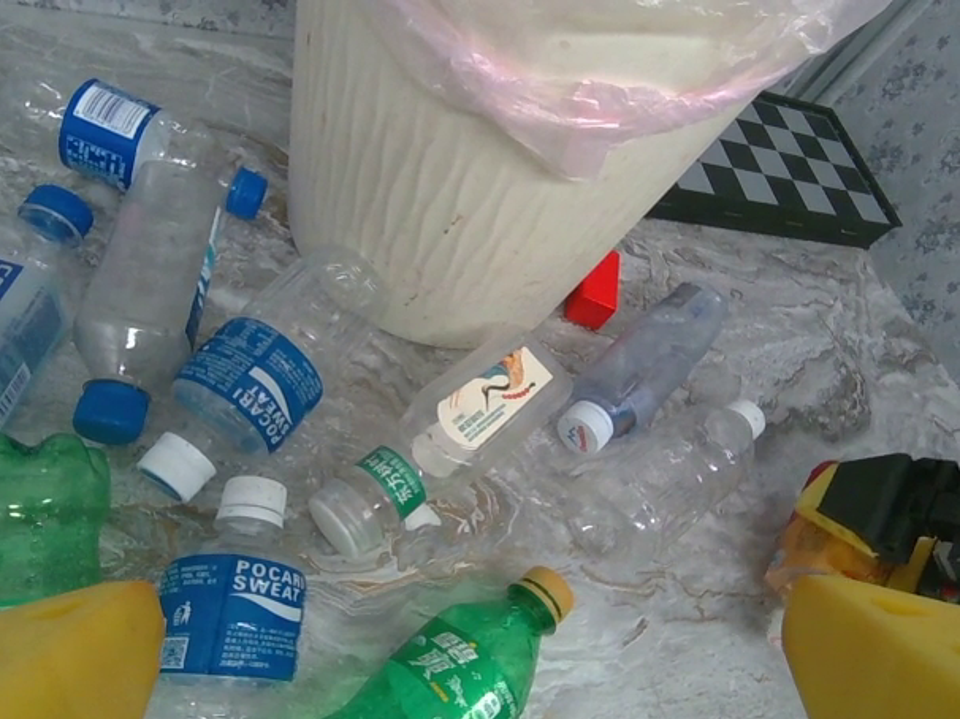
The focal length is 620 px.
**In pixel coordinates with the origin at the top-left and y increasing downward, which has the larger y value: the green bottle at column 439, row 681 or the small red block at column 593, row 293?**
the green bottle

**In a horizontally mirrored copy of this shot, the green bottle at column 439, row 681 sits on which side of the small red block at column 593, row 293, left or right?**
right

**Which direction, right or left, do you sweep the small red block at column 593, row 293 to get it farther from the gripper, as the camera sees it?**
right

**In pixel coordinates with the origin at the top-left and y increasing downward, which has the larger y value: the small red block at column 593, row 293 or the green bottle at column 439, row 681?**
the green bottle

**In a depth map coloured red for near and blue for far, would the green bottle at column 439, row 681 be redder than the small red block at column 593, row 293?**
yes

